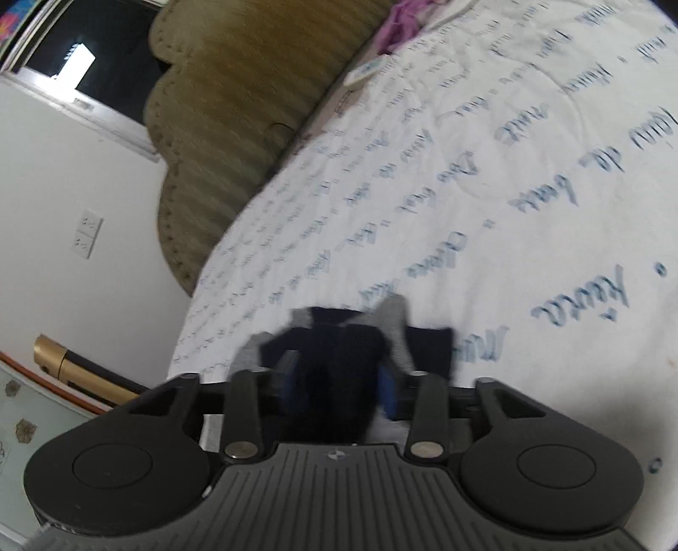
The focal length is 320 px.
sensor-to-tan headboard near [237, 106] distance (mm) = 919
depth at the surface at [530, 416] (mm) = 67
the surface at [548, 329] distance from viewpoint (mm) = 106
